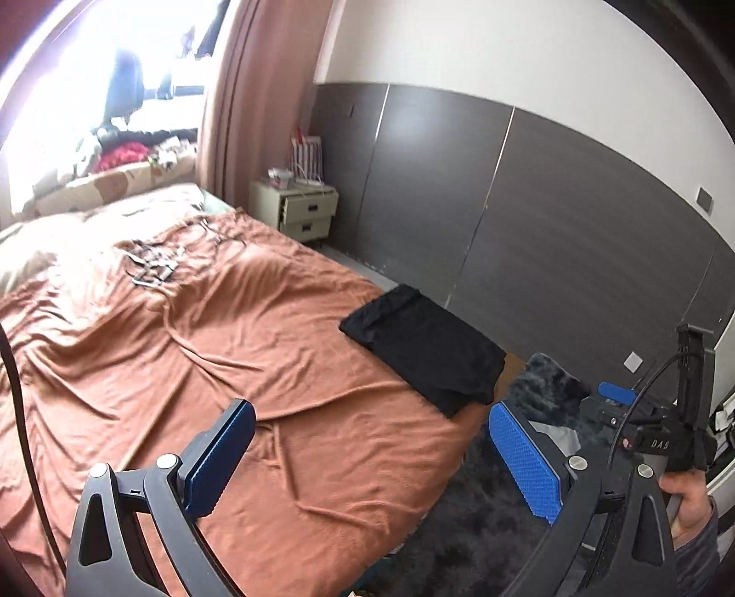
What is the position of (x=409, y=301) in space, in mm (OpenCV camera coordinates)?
(88, -36, 619)

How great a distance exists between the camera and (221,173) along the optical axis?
126.3cm

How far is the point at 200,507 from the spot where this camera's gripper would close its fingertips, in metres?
0.090

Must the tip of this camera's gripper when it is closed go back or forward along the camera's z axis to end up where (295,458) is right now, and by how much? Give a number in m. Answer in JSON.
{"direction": "forward", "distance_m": 0.198}

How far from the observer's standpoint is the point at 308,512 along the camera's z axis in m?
0.273

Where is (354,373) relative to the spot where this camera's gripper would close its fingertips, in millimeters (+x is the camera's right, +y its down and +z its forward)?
(-23, 58, 340)

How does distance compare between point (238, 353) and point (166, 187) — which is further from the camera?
point (166, 187)

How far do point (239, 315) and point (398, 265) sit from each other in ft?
3.883

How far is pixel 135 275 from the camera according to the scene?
49.8 centimetres

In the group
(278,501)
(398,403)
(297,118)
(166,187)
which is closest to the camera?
(278,501)

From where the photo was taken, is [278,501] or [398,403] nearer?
[278,501]

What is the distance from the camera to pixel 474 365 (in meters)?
0.521

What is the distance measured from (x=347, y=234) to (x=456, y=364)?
139.6 cm

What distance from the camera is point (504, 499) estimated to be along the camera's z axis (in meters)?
0.673

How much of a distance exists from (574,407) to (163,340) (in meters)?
1.544

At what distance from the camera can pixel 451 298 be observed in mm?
1450

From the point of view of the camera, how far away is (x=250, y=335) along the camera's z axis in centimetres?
48.4

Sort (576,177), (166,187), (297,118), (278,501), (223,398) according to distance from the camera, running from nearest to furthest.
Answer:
(278,501), (223,398), (576,177), (166,187), (297,118)

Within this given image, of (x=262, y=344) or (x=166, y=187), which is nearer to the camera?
(x=262, y=344)

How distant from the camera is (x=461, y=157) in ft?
3.643

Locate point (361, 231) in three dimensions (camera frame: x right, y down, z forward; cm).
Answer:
(-4.3, -52.5, 165.1)

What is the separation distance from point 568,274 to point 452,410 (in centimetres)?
99.9

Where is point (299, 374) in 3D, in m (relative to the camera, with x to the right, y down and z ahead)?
(-0.112, 0.091, 0.441)

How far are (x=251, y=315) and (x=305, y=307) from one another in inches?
4.61

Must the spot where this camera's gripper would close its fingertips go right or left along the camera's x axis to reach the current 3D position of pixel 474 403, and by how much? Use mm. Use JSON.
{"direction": "right", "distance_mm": 193}

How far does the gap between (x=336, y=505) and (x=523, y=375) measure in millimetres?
1179

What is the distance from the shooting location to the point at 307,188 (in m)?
1.468
